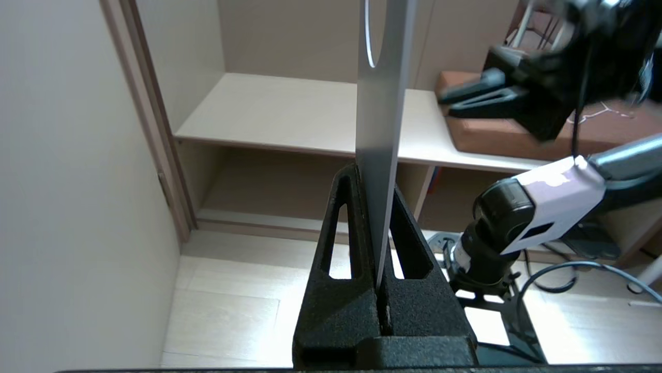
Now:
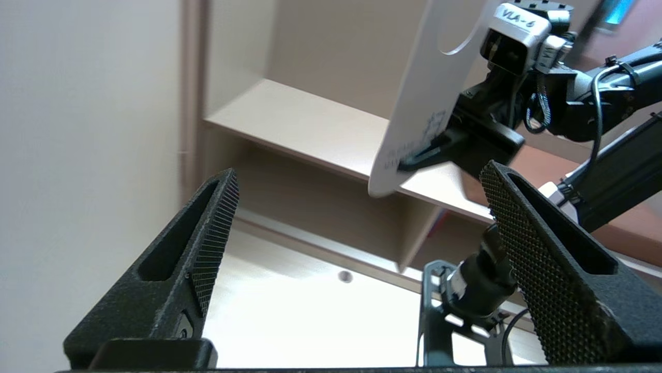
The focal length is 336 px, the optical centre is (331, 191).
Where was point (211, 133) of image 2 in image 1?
[183, 147]
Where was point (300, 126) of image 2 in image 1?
[273, 116]
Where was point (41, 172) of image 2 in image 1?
[1, 257]
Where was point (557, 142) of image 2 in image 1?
hidden
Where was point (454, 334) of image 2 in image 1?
[467, 309]
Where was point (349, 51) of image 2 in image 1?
[304, 22]
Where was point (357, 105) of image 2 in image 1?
[327, 78]
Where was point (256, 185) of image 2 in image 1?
[246, 184]
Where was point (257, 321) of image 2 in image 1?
[279, 321]
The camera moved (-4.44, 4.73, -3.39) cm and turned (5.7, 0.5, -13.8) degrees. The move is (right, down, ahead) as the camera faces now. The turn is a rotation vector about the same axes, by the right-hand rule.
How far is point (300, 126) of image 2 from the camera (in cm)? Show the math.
Same point in image 1: (273, 116)
Lens distortion: small
Corrected for the turn = (273, 116) rotated by (-5.7, -0.5, 13.8) degrees = (286, 138)
Disparity in x = 286 - 300 = -14 px
Pixels from centre = 286 - 331 = -45 px
Depth = (focal length * move right - pixels from centre * move ahead) / disparity = (336 * (-4.44) - (-45) * (-3.39)) / (-14) = (-1491.84 - 152.55) / (-14) = -1644.39 / (-14) = 117.5 cm
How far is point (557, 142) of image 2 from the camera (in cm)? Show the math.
Same point in image 1: hidden, so can't triangulate
Depth by eye ~ 126.8 cm
